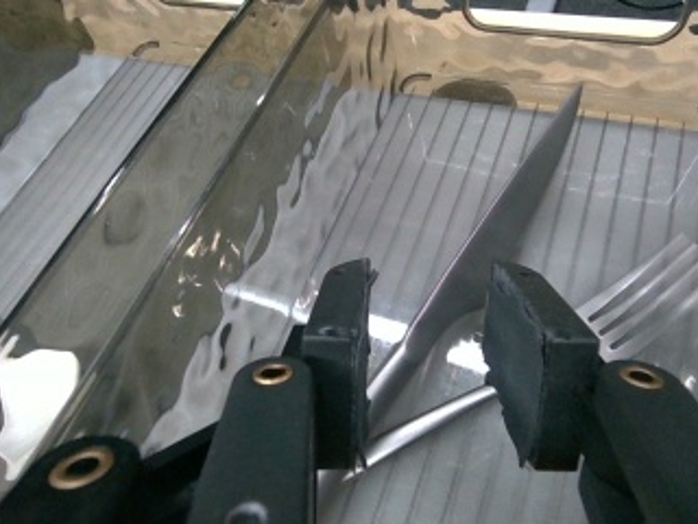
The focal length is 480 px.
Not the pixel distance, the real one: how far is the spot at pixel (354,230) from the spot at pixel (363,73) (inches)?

approx 2.7 in

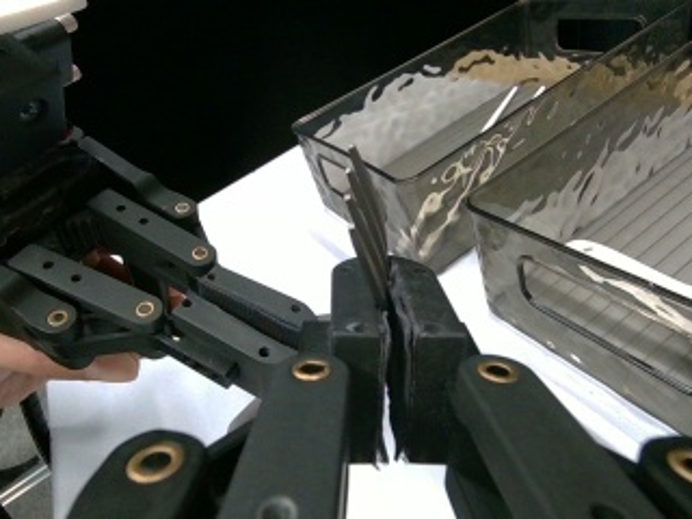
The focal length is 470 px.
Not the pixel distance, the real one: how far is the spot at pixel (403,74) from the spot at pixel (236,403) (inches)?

approx 12.0 in

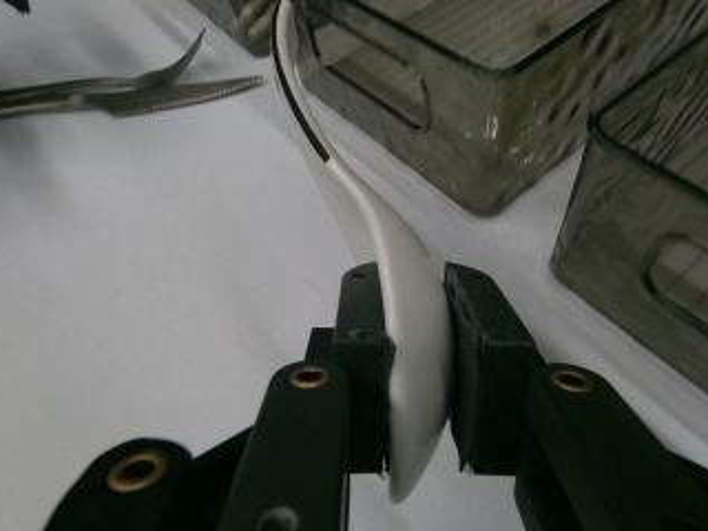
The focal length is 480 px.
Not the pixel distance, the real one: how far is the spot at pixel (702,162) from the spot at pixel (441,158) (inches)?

approx 4.7 in

